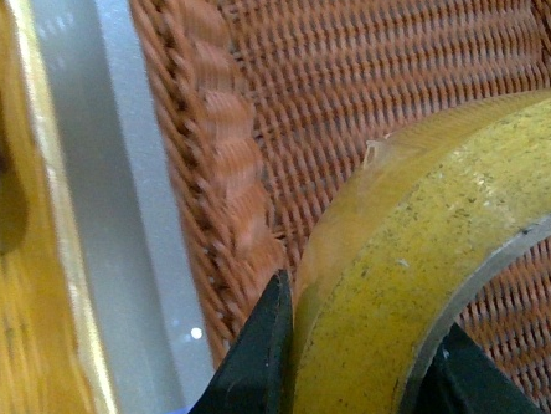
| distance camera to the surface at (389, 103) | 0.242 m |
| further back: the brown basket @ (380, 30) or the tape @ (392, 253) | the brown basket |
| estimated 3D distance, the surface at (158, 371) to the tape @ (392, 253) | 0.184 m |
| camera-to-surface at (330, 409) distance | 0.072 m |
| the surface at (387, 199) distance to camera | 0.072 m |
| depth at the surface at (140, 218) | 0.225 m |
